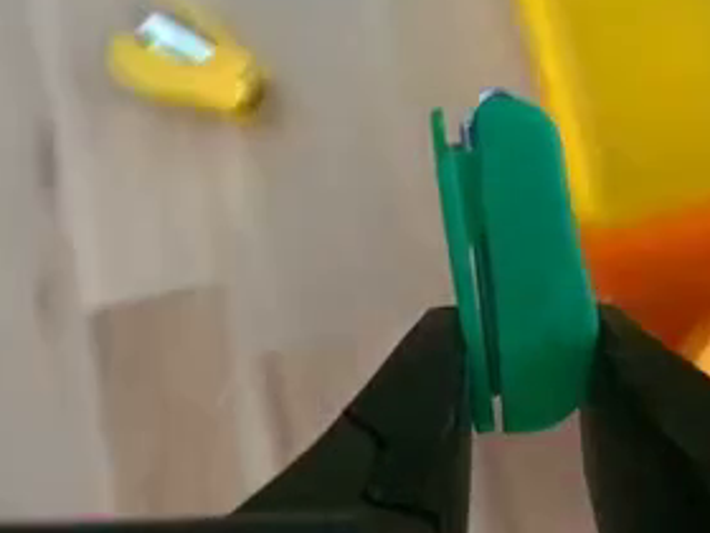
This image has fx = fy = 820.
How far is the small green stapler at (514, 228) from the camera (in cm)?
9.5
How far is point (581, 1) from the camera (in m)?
0.220
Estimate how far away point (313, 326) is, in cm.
21.8
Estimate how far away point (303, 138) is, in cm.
22.4
